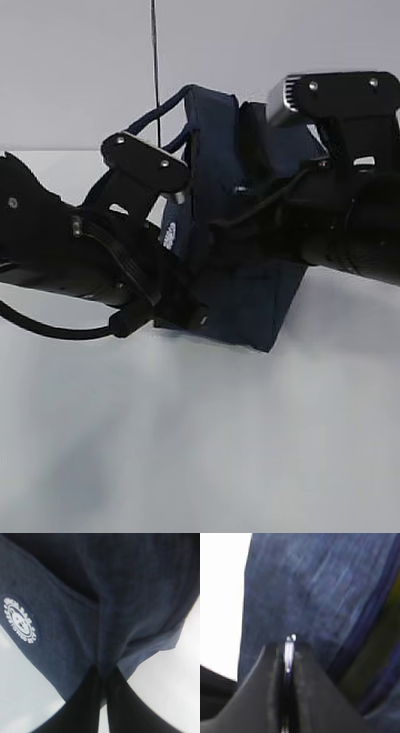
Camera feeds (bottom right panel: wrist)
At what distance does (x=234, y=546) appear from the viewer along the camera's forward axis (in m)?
0.424

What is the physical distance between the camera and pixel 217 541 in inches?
17.07

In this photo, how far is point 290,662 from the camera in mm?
106

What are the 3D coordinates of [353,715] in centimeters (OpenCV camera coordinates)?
(1.1, 1.7, 8.2)

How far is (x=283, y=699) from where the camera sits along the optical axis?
0.354 ft

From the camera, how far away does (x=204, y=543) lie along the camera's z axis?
437mm

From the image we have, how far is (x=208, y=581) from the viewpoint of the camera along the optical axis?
402 mm

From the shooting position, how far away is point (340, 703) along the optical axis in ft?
0.284

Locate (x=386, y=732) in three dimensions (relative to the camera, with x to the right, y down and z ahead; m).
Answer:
(0.029, 0.033, 0.136)

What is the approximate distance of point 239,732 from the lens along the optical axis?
7.5 cm

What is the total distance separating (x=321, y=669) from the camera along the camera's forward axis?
101mm
